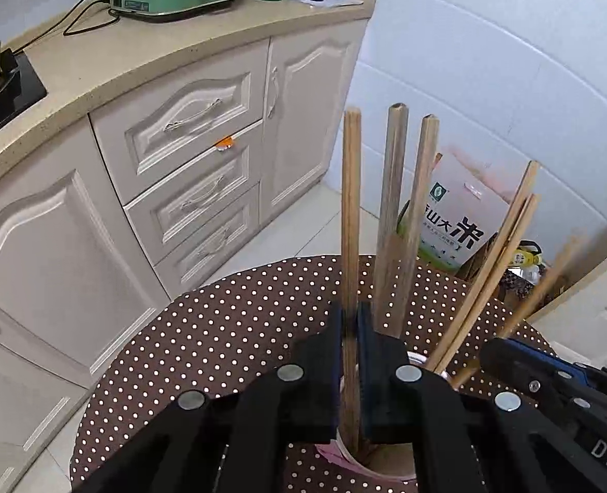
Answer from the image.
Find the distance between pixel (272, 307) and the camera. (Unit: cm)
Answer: That's 29.6 centimetres.
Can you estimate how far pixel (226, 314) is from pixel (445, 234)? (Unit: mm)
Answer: Estimated: 780 millimetres.
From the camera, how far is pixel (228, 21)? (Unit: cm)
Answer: Pixel (228, 21) sits about 50.5 centimetres away.
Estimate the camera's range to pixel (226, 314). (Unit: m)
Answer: About 0.287 metres.
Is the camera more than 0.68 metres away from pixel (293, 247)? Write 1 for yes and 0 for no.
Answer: 1
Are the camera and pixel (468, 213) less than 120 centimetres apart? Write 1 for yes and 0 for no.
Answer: 1
